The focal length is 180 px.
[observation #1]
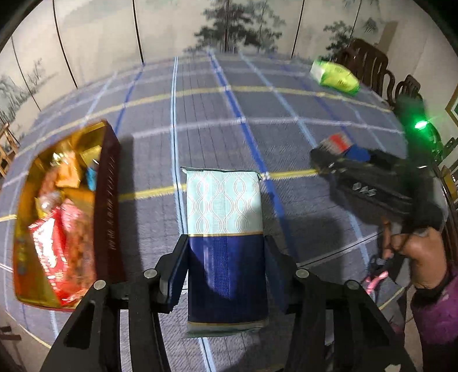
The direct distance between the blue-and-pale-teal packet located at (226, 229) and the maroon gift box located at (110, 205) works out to 5.5 inches.
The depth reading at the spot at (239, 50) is 33.9 inches.
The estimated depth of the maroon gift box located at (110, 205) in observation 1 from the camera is 6.5 inches.
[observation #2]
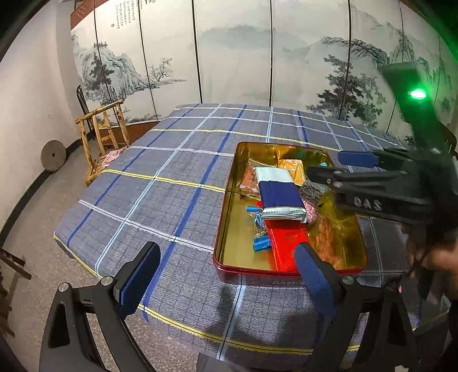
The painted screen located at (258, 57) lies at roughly 33.4 inches from the camera.
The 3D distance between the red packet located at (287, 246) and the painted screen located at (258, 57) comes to 44.7 inches.
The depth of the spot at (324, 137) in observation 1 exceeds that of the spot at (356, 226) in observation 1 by 3.2 inches.
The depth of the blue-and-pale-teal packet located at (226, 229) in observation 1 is 4.1 inches.
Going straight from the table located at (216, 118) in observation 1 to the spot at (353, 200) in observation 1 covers 9.3 inches.
